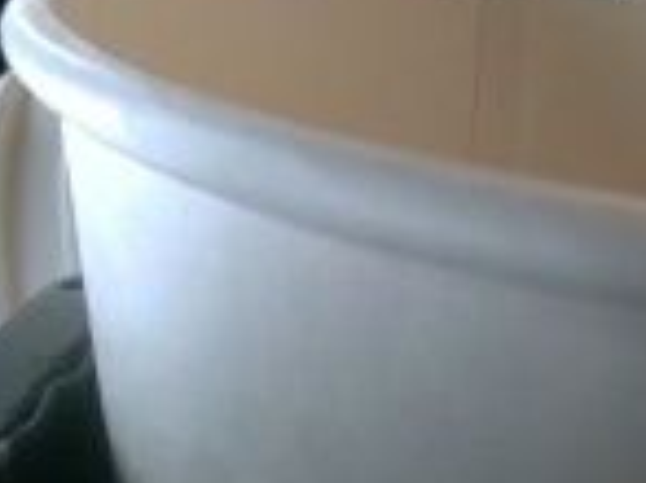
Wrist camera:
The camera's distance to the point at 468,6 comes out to 5 inches.
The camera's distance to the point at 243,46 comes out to 4 inches.
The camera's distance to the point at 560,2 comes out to 6 inches.
